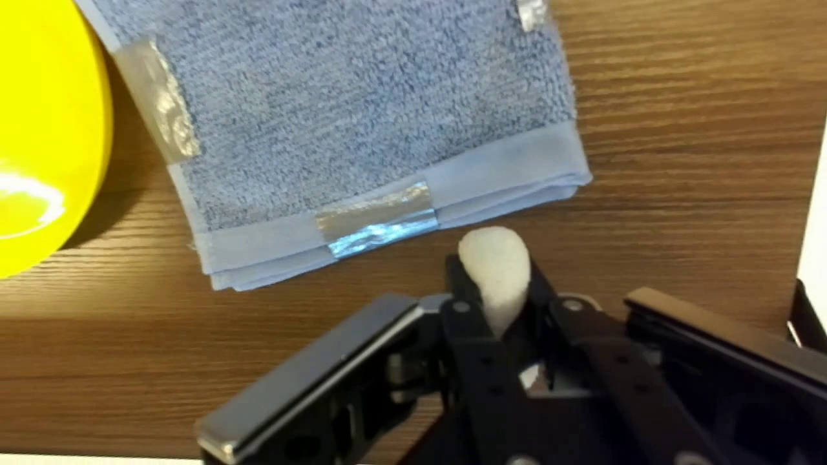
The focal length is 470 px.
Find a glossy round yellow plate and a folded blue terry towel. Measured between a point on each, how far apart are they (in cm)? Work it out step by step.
Glossy round yellow plate: pixel (46, 104), depth: about 21.5 cm
Folded blue terry towel: pixel (355, 110), depth: about 18.9 cm
Offset in the image plane: about 14.4 cm
Depth offset = 21.5 - 18.9 = 2.6 cm
Total distance = sqrt(offset in the image plane^2 + depth offset^2) = sqrt(14.4^2 + 2.6^2) = 14.6 cm
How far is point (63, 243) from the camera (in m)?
0.228
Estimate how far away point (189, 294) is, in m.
0.243
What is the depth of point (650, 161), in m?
0.203
